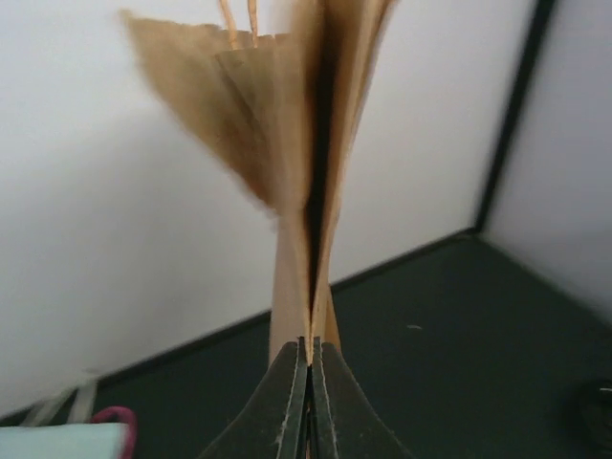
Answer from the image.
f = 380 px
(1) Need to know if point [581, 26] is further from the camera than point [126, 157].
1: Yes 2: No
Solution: 1
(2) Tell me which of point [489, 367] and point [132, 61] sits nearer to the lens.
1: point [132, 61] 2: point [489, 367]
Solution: 1
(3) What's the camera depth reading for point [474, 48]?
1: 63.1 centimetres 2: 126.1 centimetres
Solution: 1
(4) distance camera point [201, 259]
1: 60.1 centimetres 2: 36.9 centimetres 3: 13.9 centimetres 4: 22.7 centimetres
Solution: 1
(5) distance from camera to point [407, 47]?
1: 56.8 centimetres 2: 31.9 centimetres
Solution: 1
